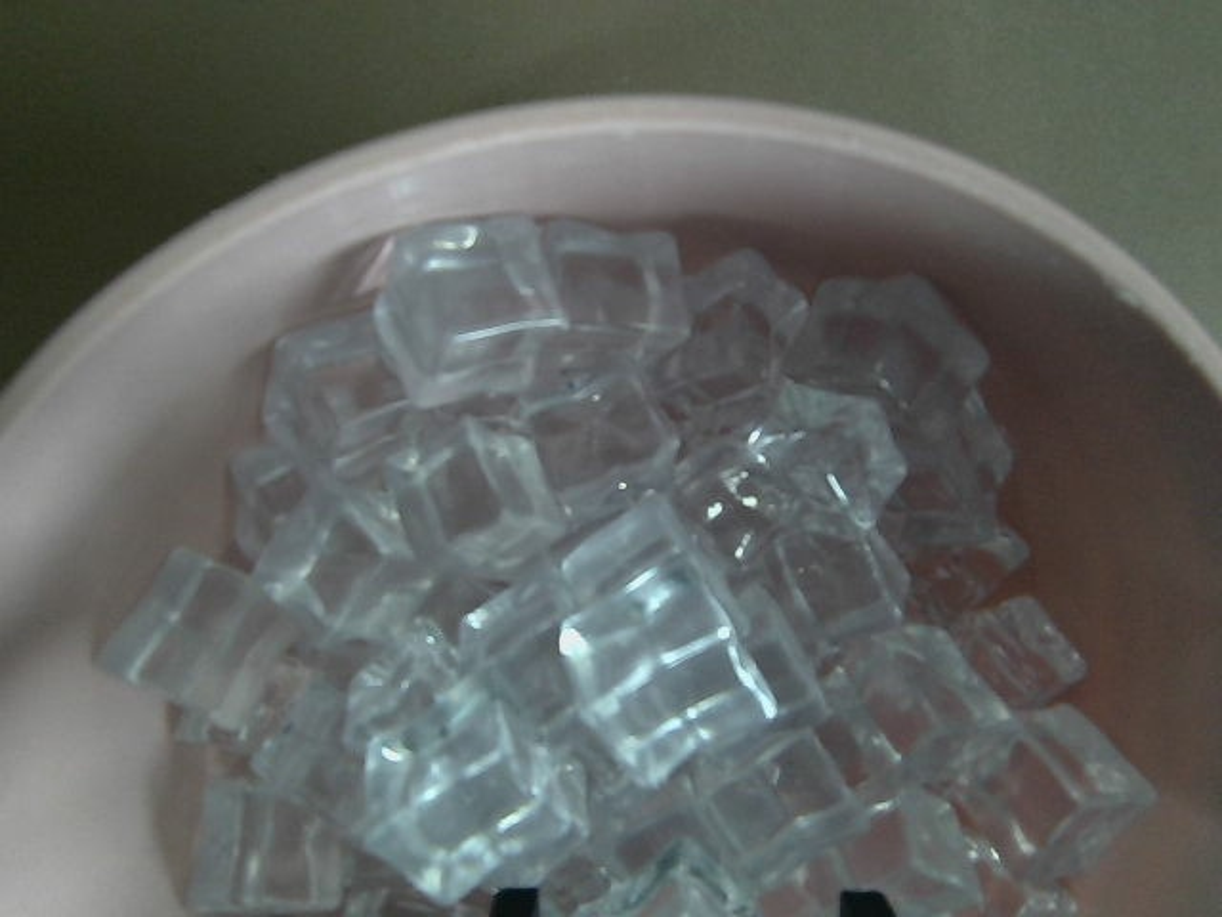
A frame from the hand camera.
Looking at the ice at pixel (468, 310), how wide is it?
2.8 cm
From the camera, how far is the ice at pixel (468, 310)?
13.2 cm
